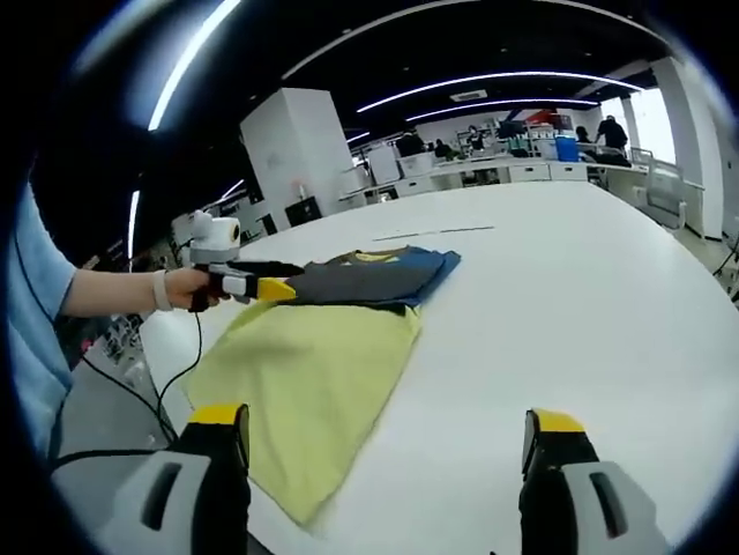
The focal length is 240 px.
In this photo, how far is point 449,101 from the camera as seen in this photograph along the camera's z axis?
407.6cm

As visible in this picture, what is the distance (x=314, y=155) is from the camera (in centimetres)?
240.3

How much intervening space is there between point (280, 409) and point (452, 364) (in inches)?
6.42

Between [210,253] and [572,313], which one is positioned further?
[210,253]

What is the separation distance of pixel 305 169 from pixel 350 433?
2.849 m

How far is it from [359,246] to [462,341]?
0.422 metres

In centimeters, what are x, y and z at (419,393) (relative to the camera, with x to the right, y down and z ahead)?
(3.0, 7.9, 18.3)

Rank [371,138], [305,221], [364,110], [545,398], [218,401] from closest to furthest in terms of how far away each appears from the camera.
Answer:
[545,398] < [218,401] < [305,221] < [364,110] < [371,138]

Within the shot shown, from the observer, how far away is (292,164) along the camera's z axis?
244.5 cm

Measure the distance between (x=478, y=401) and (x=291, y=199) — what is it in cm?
310.4

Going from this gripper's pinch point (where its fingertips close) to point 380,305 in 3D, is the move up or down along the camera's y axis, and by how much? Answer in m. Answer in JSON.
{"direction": "up", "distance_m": 0.042}

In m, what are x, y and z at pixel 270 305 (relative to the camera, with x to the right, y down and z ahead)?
(-0.207, 0.019, 0.419)

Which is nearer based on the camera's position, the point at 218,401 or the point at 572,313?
the point at 572,313

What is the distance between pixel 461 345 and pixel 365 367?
9.1cm

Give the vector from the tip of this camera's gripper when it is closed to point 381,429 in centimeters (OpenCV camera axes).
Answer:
(-1.2, 4.4, 3.5)

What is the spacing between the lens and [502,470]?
0.351 ft

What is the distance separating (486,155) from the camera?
12.886 ft

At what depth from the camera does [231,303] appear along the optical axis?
539 mm

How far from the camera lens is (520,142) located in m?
3.481

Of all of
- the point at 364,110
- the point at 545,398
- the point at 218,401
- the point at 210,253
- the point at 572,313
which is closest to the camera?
the point at 545,398

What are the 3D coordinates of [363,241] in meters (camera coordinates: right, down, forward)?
(-0.050, -0.142, 0.622)

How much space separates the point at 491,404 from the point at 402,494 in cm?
8.9

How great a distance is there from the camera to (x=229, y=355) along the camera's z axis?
31.5 cm

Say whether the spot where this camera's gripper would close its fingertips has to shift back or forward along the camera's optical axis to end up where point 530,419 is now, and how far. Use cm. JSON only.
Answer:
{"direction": "back", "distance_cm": 4.5}

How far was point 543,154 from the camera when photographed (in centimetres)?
184.4

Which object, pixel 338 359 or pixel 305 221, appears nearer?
pixel 338 359

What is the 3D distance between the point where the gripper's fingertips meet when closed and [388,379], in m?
0.075
